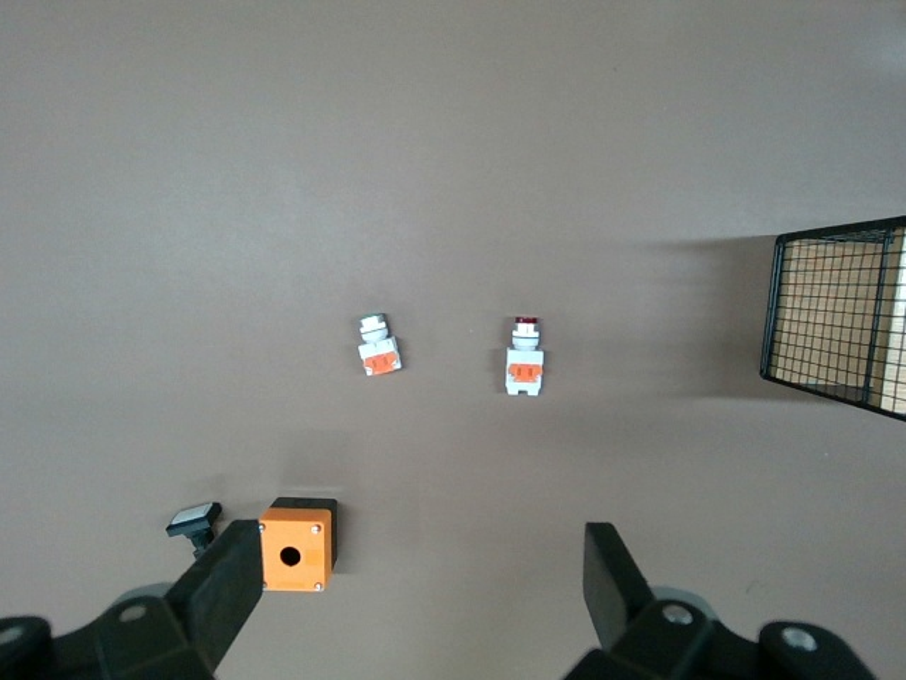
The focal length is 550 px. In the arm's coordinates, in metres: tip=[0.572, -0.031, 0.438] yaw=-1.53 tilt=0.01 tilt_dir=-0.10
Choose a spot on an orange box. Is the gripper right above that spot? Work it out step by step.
Orange box: pixel (297, 527)
Going straight down, the gripper lands at: (448, 371)
Offset right in the image ~ -0.158 m
Offset up in the image ~ -0.152 m
Image right, in the arm's axes = (cos(yaw), sin(yaw)) = (cos(-1.53), sin(-1.53)) = (0.041, -0.999)
Image up, in the arm's axes = (-sin(yaw), cos(yaw)) = (0.999, 0.041)
Move = offset right * image right + offset up * image up = -0.158 * (0.041, -0.999) + (-0.152) * (0.999, 0.041) = (-0.158, 0.152) m
Goal = tip + move = (0.572, -0.031) + (-0.158, 0.152) = (0.414, 0.121) m
Length of the move = sqrt((-0.158)**2 + 0.152**2) = 0.219 m
Lined up (within 0.02 m)? 0.219 >= 0.02, so no
